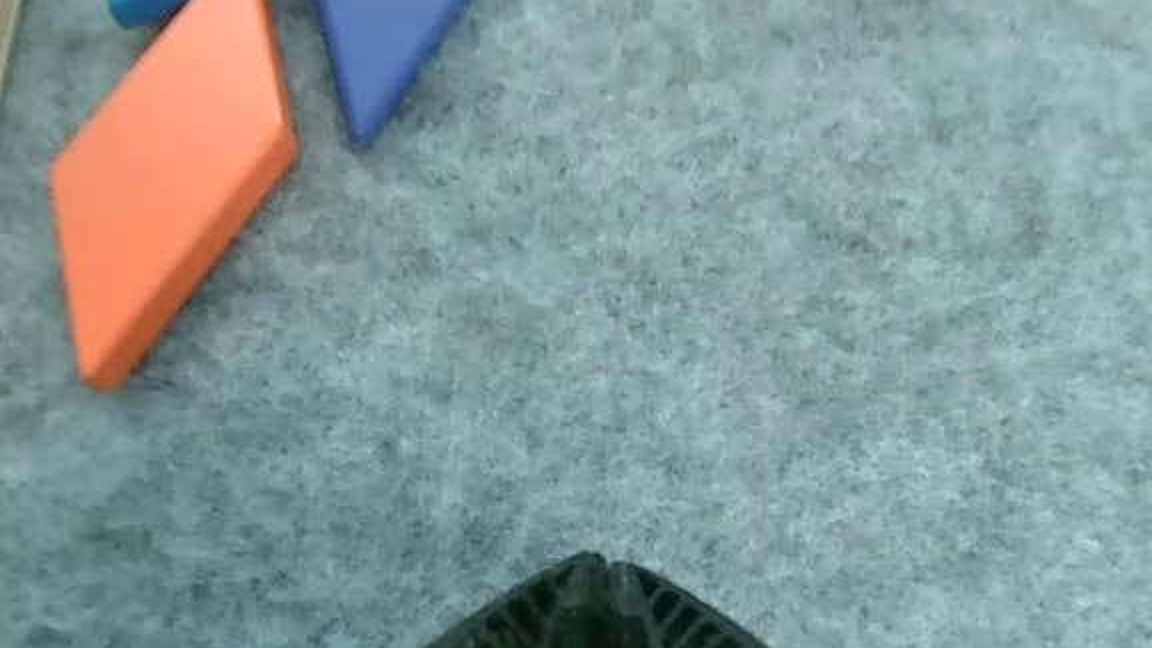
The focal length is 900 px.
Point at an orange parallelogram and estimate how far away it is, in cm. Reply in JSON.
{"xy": [189, 145], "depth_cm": 13.8}
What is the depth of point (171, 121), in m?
0.14
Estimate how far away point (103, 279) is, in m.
0.13
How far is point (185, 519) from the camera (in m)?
0.13
